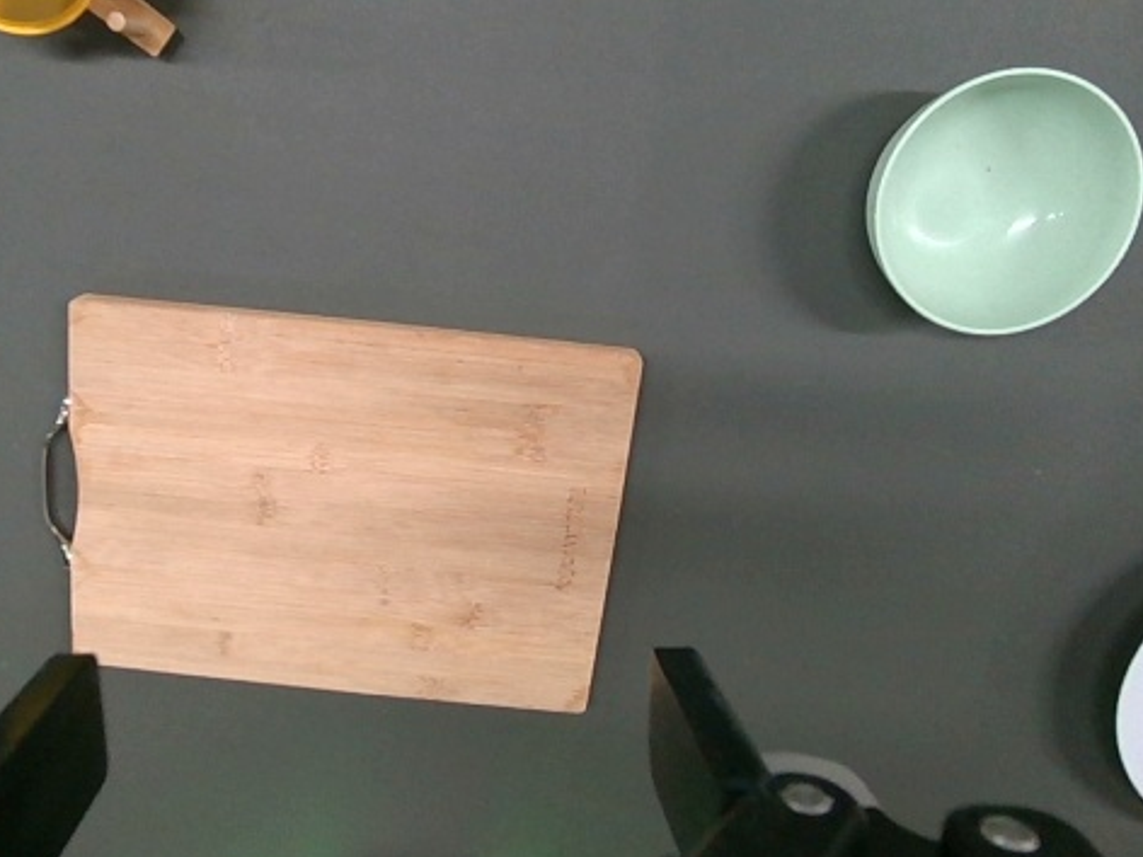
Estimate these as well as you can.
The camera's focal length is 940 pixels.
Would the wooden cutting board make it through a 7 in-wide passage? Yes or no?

No

